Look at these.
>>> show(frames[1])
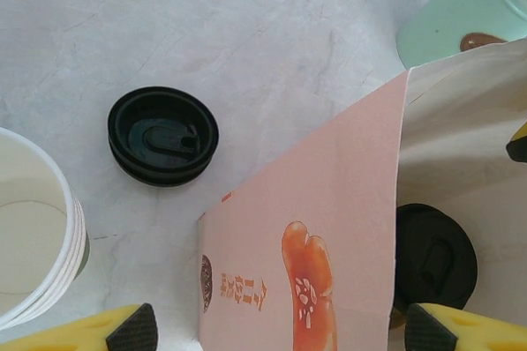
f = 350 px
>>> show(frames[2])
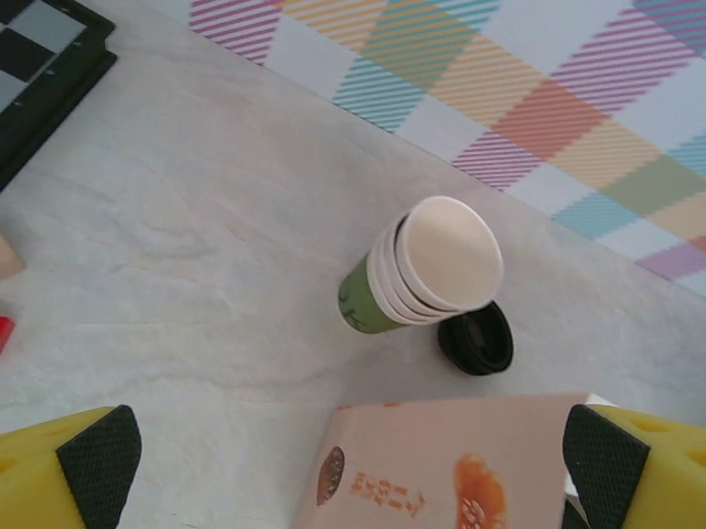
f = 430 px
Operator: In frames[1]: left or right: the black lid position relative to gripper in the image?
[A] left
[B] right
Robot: A
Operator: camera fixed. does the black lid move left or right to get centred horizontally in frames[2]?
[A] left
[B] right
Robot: A
